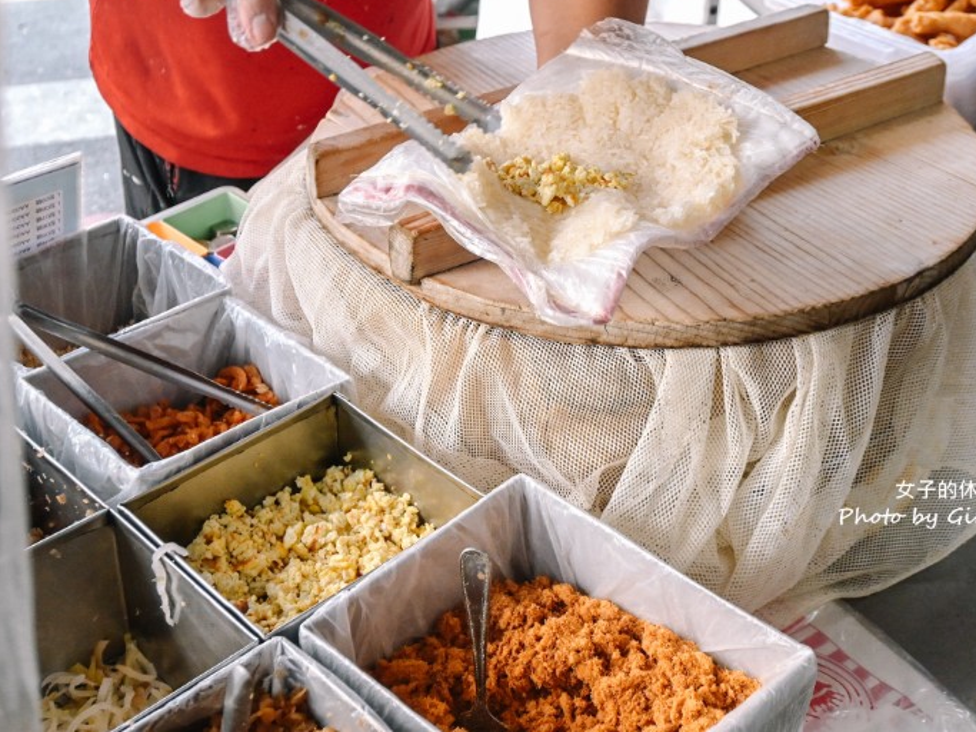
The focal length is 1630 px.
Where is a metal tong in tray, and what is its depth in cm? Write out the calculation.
Pixel: (126, 359)
Opposite edges: (9, 319), (267, 409)
Size in the image = √((267 − 9)² + (409 − 319)²) = 273 px
Real size ≈ 18.0 cm
Distance = focal length × real size / size in the image = 1630 × 18.0 / 273 = 107.5 cm
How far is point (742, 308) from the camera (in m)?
0.953
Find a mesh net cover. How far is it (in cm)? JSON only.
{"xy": [673, 412], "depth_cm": 95.5}
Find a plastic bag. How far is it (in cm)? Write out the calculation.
Pixel: (610, 258)
Opposite edges: (346, 219), (795, 115)
Size in the image = √((795 − 346)² + (219 − 115)²) = 461 px
Real size ≈ 28.1 cm
Distance = focal length × real size / size in the image = 1630 × 28.1 / 461 = 99.4 cm
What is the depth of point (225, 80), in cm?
133.5
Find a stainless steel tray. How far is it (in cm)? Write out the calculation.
Pixel: (290, 462)
Opposite edges: (123, 505), (480, 493)
Size in the image = √((480 − 123)² + (505 − 493)²) = 357 px
Real size ≈ 22.4 cm
Distance = focal length × real size / size in the image = 1630 × 22.4 / 357 = 102.3 cm
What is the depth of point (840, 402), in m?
0.971
